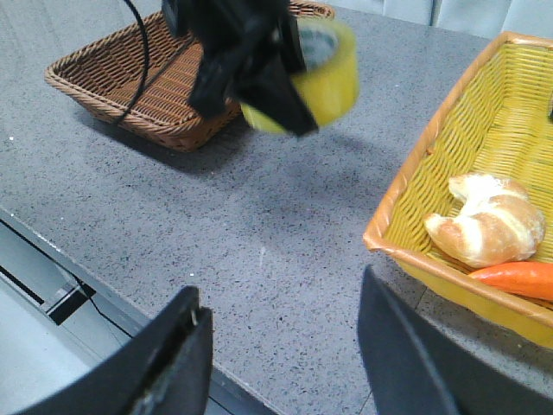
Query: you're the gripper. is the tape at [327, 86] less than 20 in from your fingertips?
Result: yes
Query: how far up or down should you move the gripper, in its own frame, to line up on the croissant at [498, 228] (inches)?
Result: down 2.6 in
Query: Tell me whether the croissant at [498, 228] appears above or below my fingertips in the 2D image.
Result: above
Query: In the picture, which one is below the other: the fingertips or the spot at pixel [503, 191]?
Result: the fingertips
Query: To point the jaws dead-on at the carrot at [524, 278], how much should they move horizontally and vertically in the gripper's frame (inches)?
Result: right 7.1 in, then down 3.7 in
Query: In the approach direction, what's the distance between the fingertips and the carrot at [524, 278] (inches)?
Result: roughly 7.0 in
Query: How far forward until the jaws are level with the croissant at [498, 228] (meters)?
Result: roughly 0.201 m
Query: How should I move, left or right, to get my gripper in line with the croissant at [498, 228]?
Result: right
